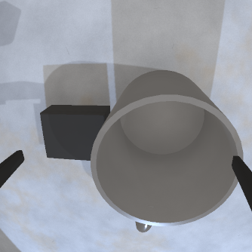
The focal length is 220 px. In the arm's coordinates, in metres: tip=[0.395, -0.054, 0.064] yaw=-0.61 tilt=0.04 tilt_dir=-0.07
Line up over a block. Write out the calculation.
Block: pixel (72, 130)
Where the gripper would land: (134, 106)
Gap right in the picture ≈ -0.051 m
Gap up in the picture ≈ -0.012 m
Picture right, in the arm's axes = (cos(yaw), sin(yaw)) = (cos(-0.61), sin(-0.61)) = (0.820, -0.573)
Picture up, in the arm's axes = (-sin(yaw), cos(yaw)) = (0.573, 0.820)
Move = gap right × picture right + gap up × picture up = -0.051 × (0.820, -0.573) + (-0.012) × (0.573, 0.820) = (-0.049, 0.019) m
Goal = tip + move = (0.395, -0.054) + (-0.049, 0.019) = (0.346, -0.035) m
Distance to move = √((-0.049)² + 0.019²) = 0.053 m
Lined up already (within 0.02 m)? 0.053 ≥ 0.02, so no
